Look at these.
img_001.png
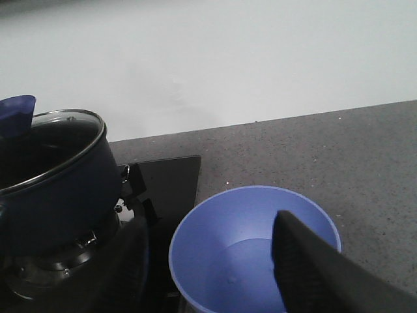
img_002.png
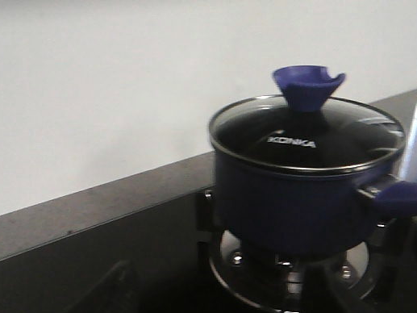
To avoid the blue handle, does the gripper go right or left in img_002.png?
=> left
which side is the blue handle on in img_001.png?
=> left
